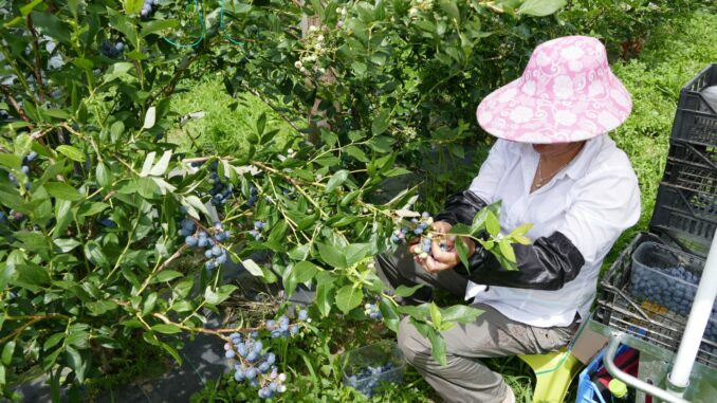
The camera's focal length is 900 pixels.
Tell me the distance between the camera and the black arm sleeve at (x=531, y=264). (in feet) I'd say 6.9 feet.
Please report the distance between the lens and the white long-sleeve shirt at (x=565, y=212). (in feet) Roughly 7.4 feet.
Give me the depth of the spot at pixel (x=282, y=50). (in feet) I'd say 7.2 feet.
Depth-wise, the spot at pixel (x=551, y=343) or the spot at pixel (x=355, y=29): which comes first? the spot at pixel (x=355, y=29)
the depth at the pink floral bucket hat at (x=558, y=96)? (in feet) 7.0 feet.
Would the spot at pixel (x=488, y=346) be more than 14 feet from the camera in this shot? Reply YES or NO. NO
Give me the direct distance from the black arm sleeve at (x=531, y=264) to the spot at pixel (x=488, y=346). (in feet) 1.1 feet
